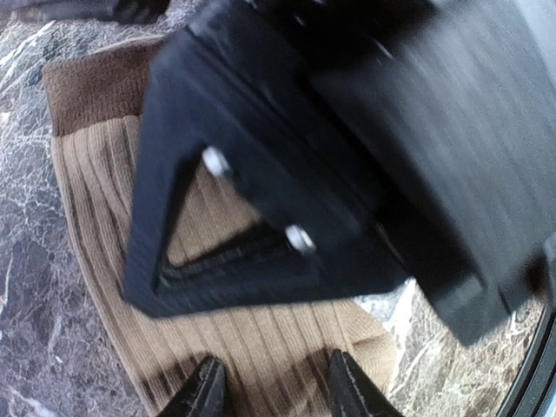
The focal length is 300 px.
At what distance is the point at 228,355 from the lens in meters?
0.10

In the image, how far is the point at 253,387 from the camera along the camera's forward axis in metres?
0.10

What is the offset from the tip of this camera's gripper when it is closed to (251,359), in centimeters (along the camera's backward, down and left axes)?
(-0.5, 0.0, 0.9)

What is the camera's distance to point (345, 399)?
6.6 cm

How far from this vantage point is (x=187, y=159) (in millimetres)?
51

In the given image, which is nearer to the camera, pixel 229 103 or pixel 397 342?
pixel 229 103

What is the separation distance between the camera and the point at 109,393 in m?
0.09

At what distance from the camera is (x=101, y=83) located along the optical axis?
0.348 feet

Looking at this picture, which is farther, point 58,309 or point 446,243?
point 58,309

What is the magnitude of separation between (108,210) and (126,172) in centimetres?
1.6

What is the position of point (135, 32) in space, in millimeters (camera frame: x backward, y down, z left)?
(-120, -88, 68)

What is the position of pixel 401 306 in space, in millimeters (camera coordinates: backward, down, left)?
(-108, 39, -53)

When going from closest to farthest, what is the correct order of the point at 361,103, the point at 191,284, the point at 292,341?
the point at 361,103, the point at 191,284, the point at 292,341

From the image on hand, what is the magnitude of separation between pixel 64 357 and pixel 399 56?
138 millimetres

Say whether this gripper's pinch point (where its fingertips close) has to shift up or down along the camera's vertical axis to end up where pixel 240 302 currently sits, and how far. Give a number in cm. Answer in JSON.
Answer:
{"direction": "up", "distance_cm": 2.9}

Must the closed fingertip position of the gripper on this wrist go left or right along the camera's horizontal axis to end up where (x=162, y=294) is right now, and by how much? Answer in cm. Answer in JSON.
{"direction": "left", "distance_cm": 3.4}

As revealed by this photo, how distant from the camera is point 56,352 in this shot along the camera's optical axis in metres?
0.09

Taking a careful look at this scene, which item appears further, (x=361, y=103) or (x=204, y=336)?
(x=204, y=336)

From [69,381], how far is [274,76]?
13.0 centimetres

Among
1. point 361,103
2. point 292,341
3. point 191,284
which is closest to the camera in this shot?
point 361,103

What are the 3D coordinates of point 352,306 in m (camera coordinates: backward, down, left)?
(-0.104, 0.036, -0.030)

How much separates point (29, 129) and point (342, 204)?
0.14 metres

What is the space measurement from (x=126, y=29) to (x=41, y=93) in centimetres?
5.4

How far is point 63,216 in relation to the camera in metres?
0.10

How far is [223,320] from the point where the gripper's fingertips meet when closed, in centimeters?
2.5

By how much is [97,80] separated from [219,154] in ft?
0.33

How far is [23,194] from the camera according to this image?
100 mm
